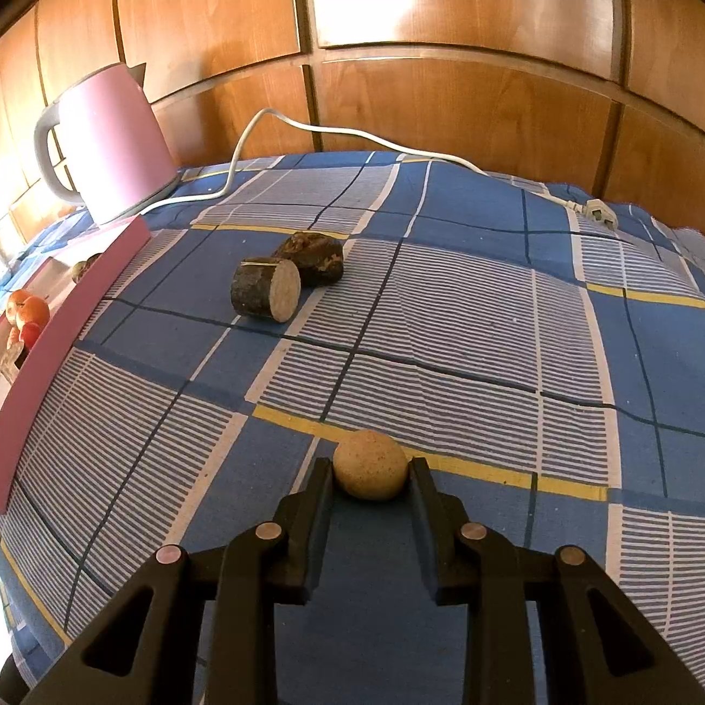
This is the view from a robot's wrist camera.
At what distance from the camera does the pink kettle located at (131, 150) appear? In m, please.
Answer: Approximately 0.27 meters.
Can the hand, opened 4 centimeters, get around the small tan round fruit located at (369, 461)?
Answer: Yes.
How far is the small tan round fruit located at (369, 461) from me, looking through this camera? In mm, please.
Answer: Approximately 109 millimeters.
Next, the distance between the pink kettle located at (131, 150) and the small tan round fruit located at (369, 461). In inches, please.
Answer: Approximately 19 inches.
